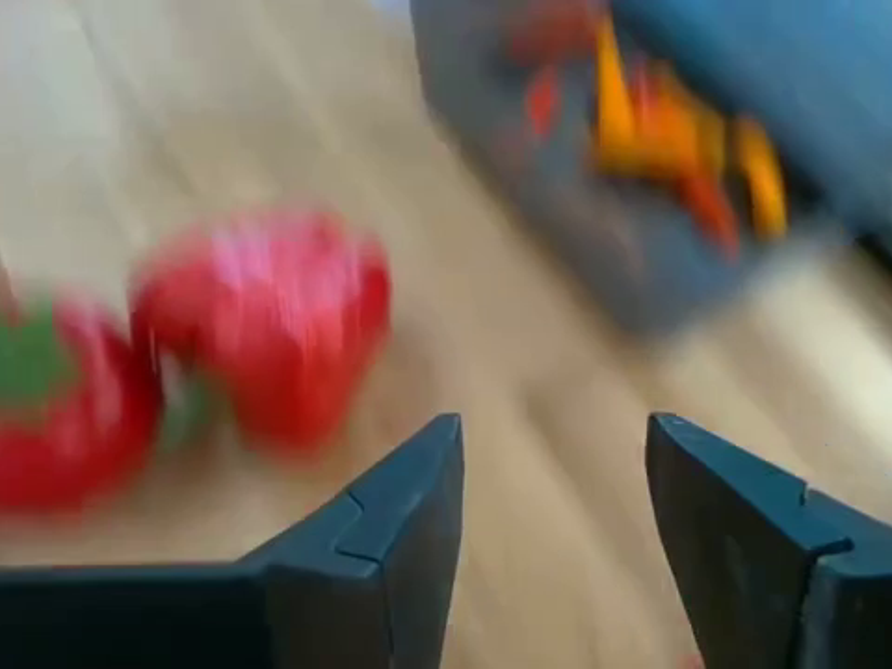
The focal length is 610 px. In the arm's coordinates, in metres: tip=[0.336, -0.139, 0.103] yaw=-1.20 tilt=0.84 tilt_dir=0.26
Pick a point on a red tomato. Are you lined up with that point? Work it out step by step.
Red tomato: at (28, 381)
Spot straight below the gripper: (500, 539)
Gap right in the picture: about -0.126 m
Gap up in the picture: about 0.026 m
Picture right, in the arm's axes = (cos(yaw), sin(yaw)) = (cos(-1.20), sin(-1.20)) = (0.362, -0.932)
Picture up, in the arm's axes = (-sin(yaw), cos(yaw)) = (0.932, 0.362)
Move = gap right * picture right + gap up * picture up = -0.126 * (0.362, -0.932) + 0.026 * (0.932, 0.362) = (-0.021, 0.127) m
New position = tip + move = (0.336, -0.139) + (-0.021, 0.127) = (0.315, -0.012) m
Length of the move = sqrt((-0.021)^2 + 0.127^2) = 0.129 m
Lined up (within 0.02 m)? 0.129 >= 0.02, so no
